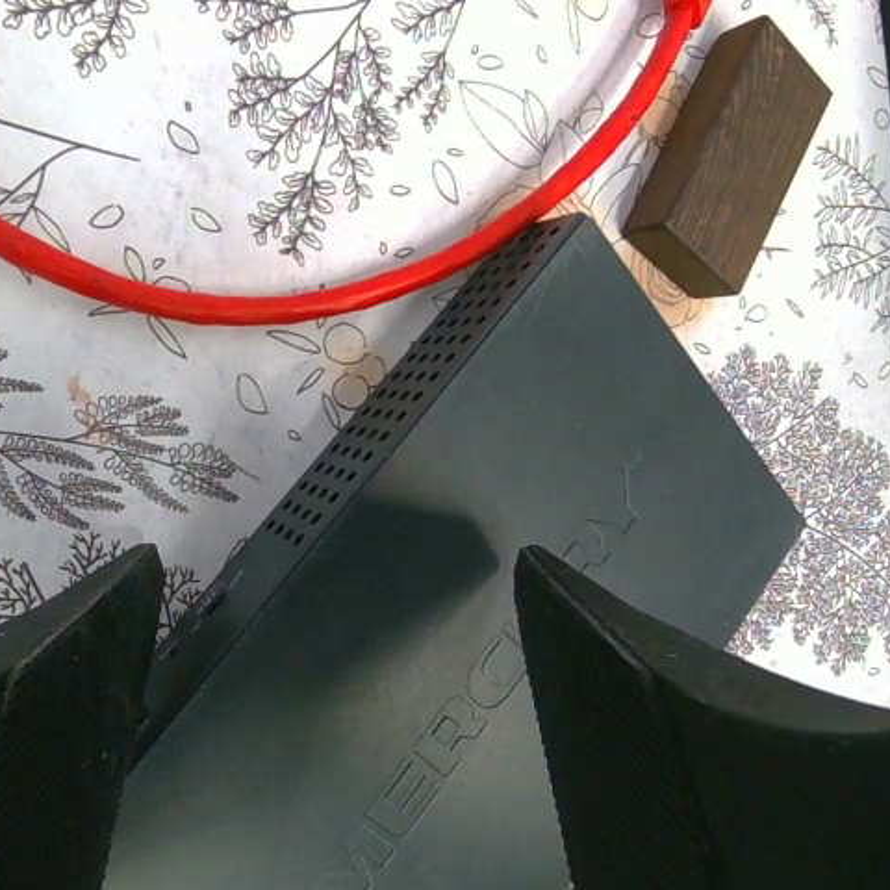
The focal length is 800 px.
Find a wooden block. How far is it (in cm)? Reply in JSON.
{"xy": [729, 156], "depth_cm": 18.4}
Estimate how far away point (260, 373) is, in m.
0.16
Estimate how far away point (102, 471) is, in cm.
14.7
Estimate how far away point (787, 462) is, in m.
0.23
